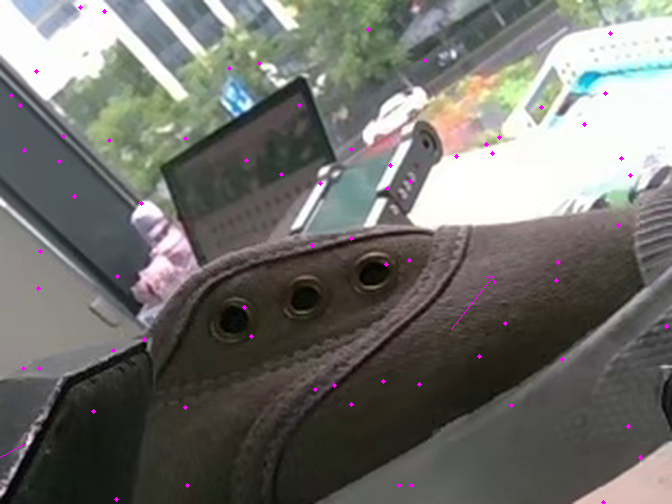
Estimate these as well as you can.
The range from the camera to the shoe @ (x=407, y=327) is 14 cm.
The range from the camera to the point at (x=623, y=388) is 12 cm.
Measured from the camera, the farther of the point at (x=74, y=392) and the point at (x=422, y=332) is the point at (x=422, y=332).
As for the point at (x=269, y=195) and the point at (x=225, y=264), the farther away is the point at (x=269, y=195).
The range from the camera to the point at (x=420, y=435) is 13 cm.
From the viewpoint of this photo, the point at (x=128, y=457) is 9 cm away.
